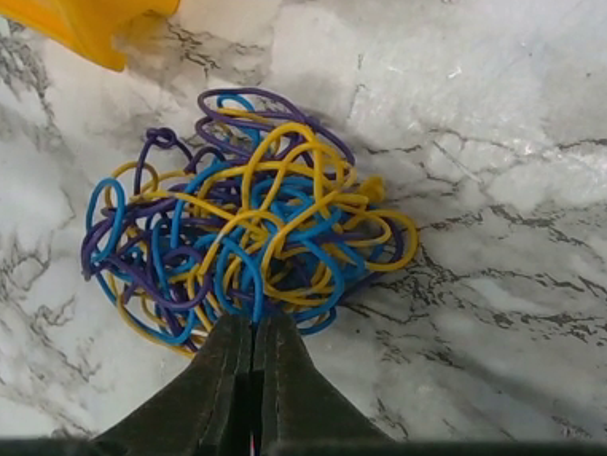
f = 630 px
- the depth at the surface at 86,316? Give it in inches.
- Roughly 10.2 in from the viewpoint.
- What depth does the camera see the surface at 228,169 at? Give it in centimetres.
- Its depth is about 16.4 cm.
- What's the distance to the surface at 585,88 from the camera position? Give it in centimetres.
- Its depth is about 15.3 cm.
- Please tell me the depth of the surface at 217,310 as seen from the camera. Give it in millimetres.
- That's 163 mm.
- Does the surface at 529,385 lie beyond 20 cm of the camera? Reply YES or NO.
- NO.
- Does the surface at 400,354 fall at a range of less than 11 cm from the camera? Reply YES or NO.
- NO.
